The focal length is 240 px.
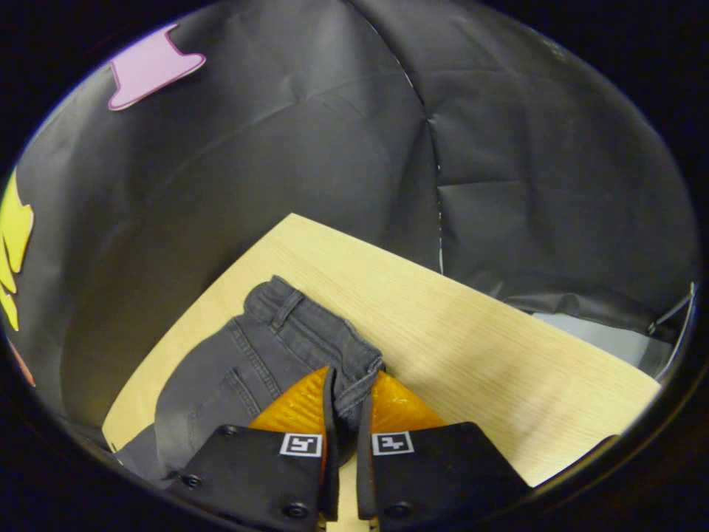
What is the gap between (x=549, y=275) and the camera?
0.685 m

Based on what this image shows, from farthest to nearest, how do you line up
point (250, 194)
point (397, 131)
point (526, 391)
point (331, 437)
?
point (397, 131)
point (250, 194)
point (526, 391)
point (331, 437)

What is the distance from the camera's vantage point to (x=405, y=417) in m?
0.082

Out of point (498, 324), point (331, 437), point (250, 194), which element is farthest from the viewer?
point (250, 194)

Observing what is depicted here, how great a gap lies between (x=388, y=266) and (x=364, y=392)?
0.145 metres

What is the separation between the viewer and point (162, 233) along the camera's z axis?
0.861 feet

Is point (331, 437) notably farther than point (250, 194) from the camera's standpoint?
No

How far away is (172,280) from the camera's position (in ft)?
0.972

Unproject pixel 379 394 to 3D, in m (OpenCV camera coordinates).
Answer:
(0.013, 0.073, 0.104)

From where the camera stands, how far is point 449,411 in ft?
0.392

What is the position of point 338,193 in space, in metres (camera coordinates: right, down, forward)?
(-0.028, -0.150, 0.420)

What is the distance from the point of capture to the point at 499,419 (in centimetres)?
10.0

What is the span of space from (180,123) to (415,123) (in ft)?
1.493

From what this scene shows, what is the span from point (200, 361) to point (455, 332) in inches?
10.06

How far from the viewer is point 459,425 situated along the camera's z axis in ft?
0.210

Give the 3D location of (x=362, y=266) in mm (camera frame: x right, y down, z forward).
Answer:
(9, 0, 243)

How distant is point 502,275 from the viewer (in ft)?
2.522

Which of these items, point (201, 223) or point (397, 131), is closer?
point (201, 223)

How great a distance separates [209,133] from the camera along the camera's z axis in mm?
250

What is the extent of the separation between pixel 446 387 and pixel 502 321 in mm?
67

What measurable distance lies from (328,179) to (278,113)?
0.539 ft

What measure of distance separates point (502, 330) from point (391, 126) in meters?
0.458

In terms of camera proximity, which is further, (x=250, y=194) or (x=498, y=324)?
(x=250, y=194)
